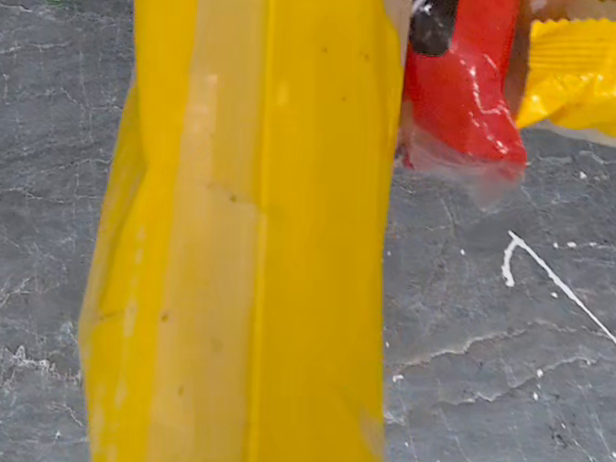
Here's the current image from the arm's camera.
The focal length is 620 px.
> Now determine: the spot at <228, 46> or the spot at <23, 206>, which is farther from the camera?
the spot at <23, 206>
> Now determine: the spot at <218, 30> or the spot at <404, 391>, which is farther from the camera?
the spot at <404, 391>
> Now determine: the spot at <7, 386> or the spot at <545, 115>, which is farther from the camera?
the spot at <7, 386>
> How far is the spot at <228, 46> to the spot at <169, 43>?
10 mm
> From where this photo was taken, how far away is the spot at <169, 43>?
86 mm
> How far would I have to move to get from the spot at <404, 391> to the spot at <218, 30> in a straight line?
229 mm
